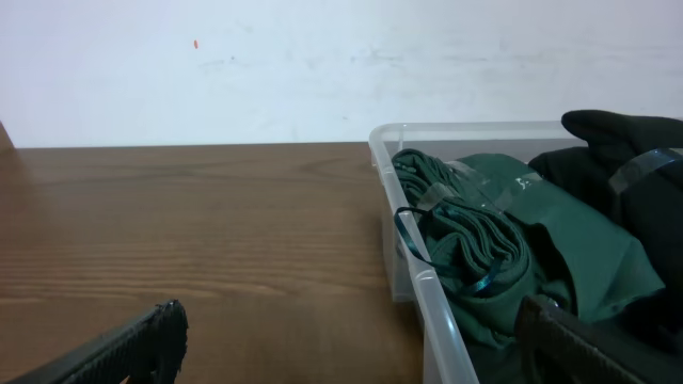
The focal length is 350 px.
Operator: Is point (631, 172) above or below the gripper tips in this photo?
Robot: above
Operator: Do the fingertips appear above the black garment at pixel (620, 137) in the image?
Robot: no
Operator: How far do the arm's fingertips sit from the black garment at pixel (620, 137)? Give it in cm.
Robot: 21 cm
